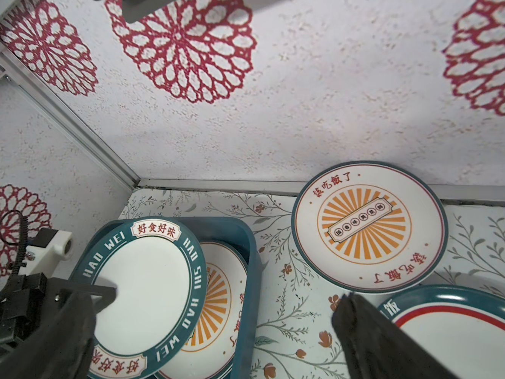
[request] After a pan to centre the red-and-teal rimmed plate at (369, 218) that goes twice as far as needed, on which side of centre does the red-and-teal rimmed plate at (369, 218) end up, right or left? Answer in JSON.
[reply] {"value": "left"}
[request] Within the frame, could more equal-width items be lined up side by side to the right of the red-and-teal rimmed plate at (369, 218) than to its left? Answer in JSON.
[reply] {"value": "no"}
